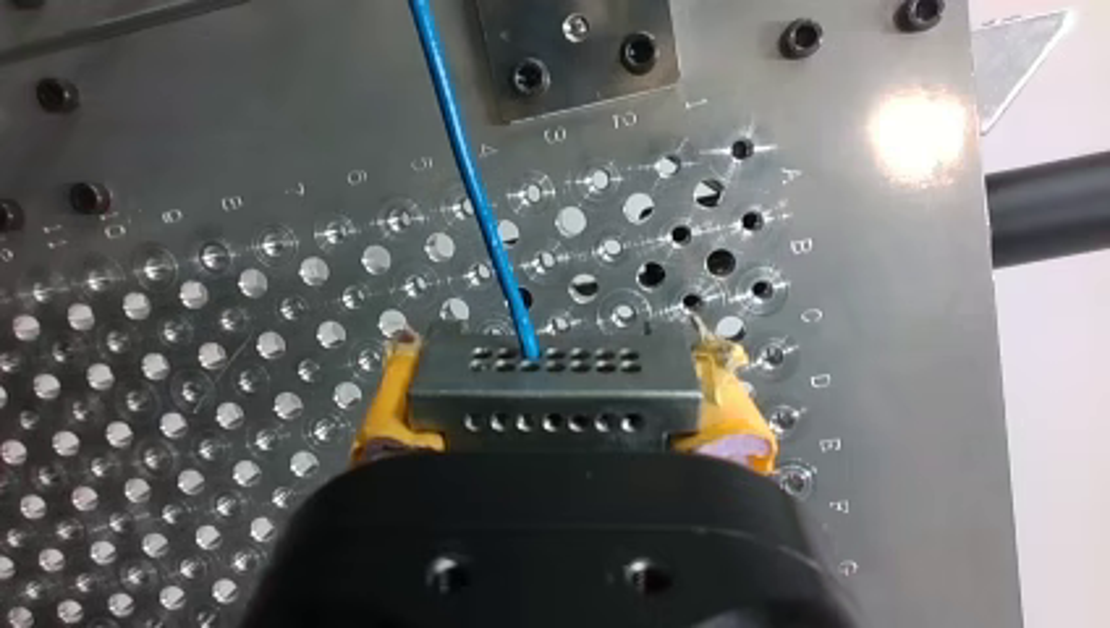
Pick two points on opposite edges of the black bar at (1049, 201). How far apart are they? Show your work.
Real size ≈ 2.9 cm
Opposite edges: (1043, 165), (1059, 255)
Size in the image = √((1059 − 1043)² + (255 − 165)²) = 91 px
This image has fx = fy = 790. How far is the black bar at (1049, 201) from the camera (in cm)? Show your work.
Depth = focal length × real size / size in the image = 790 × 2.9 / 91 = 25.2 cm
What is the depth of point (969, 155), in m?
0.228
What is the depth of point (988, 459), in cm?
25.1
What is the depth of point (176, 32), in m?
0.233
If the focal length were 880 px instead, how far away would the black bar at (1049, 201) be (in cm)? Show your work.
Depth = focal length × real size / size in the image = 880 × 2.9 / 91 = 28.0 cm
